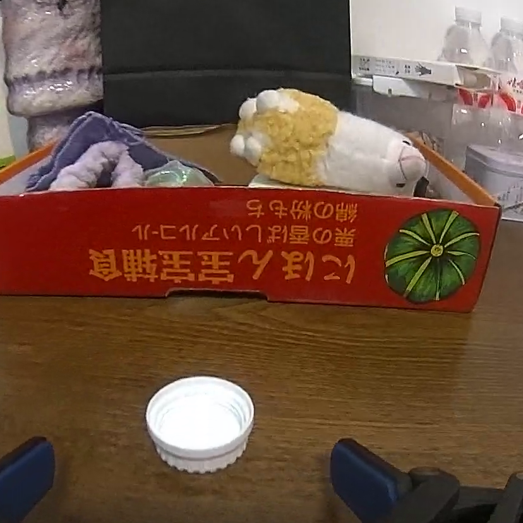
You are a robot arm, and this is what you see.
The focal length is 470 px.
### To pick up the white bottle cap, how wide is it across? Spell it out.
four centimetres

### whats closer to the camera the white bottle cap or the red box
the white bottle cap

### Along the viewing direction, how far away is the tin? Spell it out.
thirty-eight centimetres

